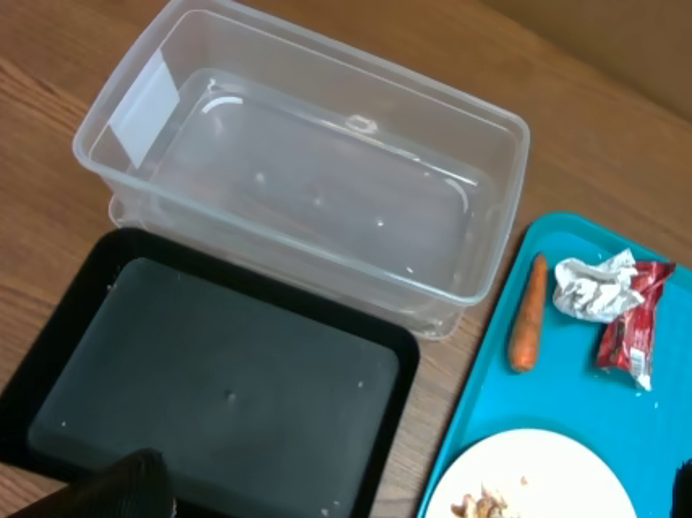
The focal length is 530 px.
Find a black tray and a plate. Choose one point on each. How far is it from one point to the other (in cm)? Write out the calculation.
Black tray: at (214, 389), depth ≈ 42.2 cm
Plate: at (585, 471), depth ≈ 45.6 cm
Gap across the image ≈ 31.8 cm
Depth gap = 45.6 − 42.2 = 3.4 cm
Total distance = √(gap across the image² + depth gap²) = √(31.8² + 3.4²) = 32.0 cm
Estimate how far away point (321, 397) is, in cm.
43.7
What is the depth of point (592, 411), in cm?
48.9
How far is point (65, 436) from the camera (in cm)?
38.9
